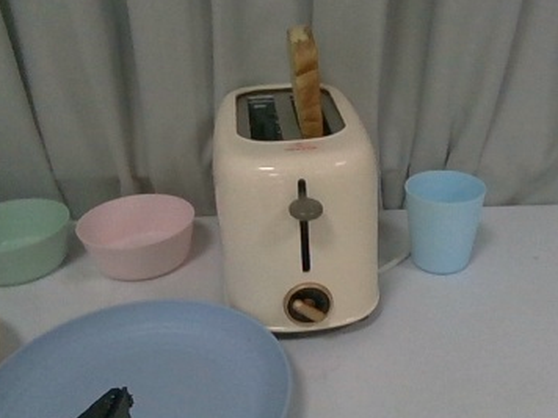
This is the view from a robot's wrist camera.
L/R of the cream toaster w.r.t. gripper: left
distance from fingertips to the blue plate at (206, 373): 16 inches
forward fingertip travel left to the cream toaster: 14 inches
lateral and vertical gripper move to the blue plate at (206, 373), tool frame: left: 4 inches and down: 10 inches
